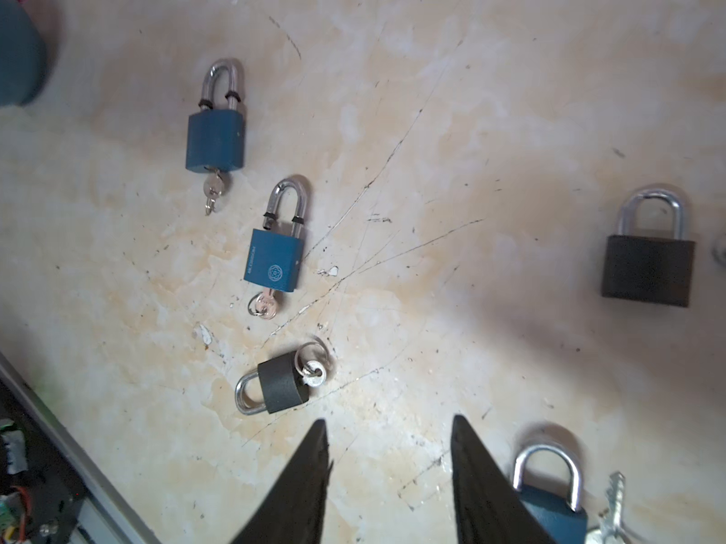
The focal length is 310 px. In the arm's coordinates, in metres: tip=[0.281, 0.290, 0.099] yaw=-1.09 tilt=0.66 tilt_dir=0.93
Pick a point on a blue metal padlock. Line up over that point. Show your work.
Blue metal padlock: pixel (276, 250)
Spot straight below the gripper: (431, 375)
Error right in the picture: about -0.099 m
Error up in the picture: about 0.072 m
Picture right, in the arm's axes = (cos(yaw), sin(yaw)) = (cos(-1.09), sin(-1.09)) = (0.462, -0.887)
Picture up, in the arm's axes = (-sin(yaw), cos(yaw)) = (0.887, 0.462)
Move = error right * picture right + error up * picture up = -0.099 * (0.462, -0.887) + 0.072 * (0.887, 0.462) = (0.018, 0.121) m
New position = tip + move = (0.281, 0.290) + (0.018, 0.121) = (0.299, 0.411) m
Distance to move = sqrt(0.018^2 + 0.121^2) = 0.122 m
Lined up before moving (within 0.02 m)? 0.122 >= 0.02, so no
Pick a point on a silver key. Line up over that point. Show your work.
Silver key: pixel (215, 186)
Spot straight below the gripper: (431, 375)
Error right in the picture: about -0.158 m
Error up in the picture: about 0.122 m
Picture right, in the arm's axes = (cos(yaw), sin(yaw)) = (cos(-1.09), sin(-1.09)) = (0.462, -0.887)
Picture up, in the arm's axes = (-sin(yaw), cos(yaw)) = (0.887, 0.462)
Move = error right * picture right + error up * picture up = -0.158 * (0.462, -0.887) + 0.122 * (0.887, 0.462) = (0.035, 0.197) m
New position = tip + move = (0.281, 0.290) + (0.035, 0.197) = (0.316, 0.487) m
Distance to move = sqrt(0.035^2 + 0.197^2) = 0.200 m
Lined up before moving (within 0.02 m)? 0.200 >= 0.02, so no
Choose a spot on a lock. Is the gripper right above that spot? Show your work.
Lock: pixel (648, 265)
Spot straight below the gripper: (431, 375)
Error right in the picture: about 0.102 m
Error up in the picture: about 0.055 m
Picture right, in the arm's axes = (cos(yaw), sin(yaw)) = (cos(-1.09), sin(-1.09)) = (0.462, -0.887)
Picture up, in the arm's axes = (-sin(yaw), cos(yaw)) = (0.887, 0.462)
Move = error right * picture right + error up * picture up = 0.102 * (0.462, -0.887) + 0.055 * (0.887, 0.462) = (0.096, -0.065) m
New position = tip + move = (0.281, 0.290) + (0.096, -0.065) = (0.377, 0.225) m
Distance to move = sqrt(0.096^2 + (-0.065)^2) = 0.116 m
Lined up (within 0.02 m)? 0.116 >= 0.02, so no
